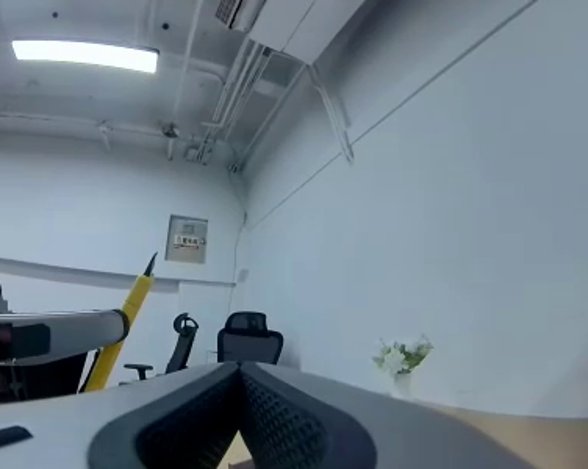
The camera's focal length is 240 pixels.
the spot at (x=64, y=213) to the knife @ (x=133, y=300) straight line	2.9m
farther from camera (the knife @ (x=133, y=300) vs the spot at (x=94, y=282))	the spot at (x=94, y=282)
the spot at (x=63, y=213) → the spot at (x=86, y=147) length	0.9m
